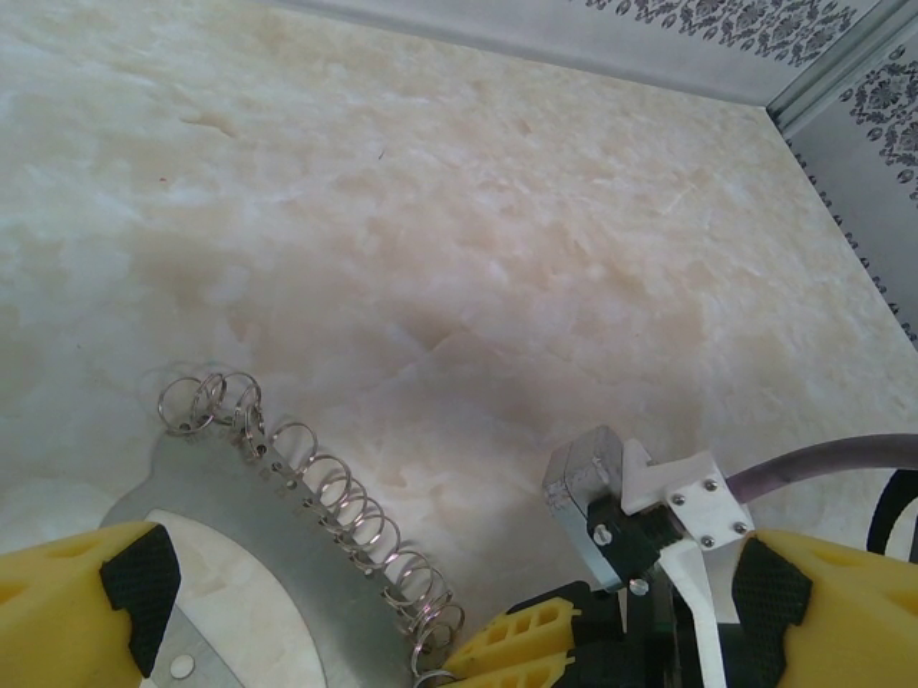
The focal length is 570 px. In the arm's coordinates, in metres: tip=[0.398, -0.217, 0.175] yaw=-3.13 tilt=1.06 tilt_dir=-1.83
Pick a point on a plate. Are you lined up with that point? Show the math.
Plate: pixel (274, 575)
Where the gripper would land if it went straight down: (276, 629)
Offset right in the image ~ -0.004 m
Offset up in the image ~ 0.019 m
Image right, in the arm's axes = (cos(yaw), sin(yaw)) = (cos(-3.13), sin(-3.13)) = (-1.000, -0.012)
Image up, in the arm's axes = (-sin(yaw), cos(yaw)) = (0.012, -1.000)
Move = offset right * image right + offset up * image up = -0.004 * (-1.000, -0.012) + 0.019 * (0.012, -1.000) = (0.004, -0.019) m
Target = tip + move = (0.398, -0.217) + (0.004, -0.019) = (0.402, -0.236) m
Length of the move = sqrt(0.004**2 + (-0.019)**2) = 0.019 m
Lined up (within 0.02 m)? 0.019 < 0.02, so yes
